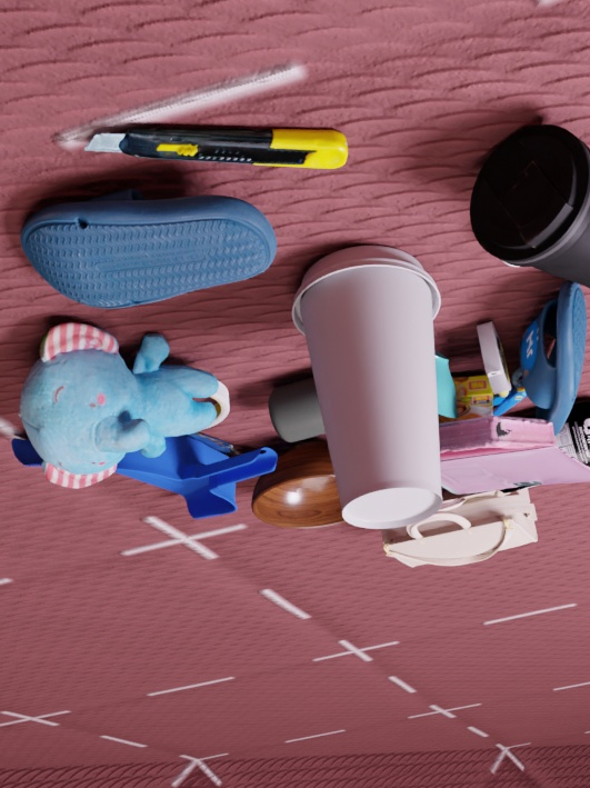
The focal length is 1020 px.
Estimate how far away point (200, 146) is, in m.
0.724
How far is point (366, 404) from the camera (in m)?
0.800
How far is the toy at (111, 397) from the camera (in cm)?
95.1
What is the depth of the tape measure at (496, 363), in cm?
101.1
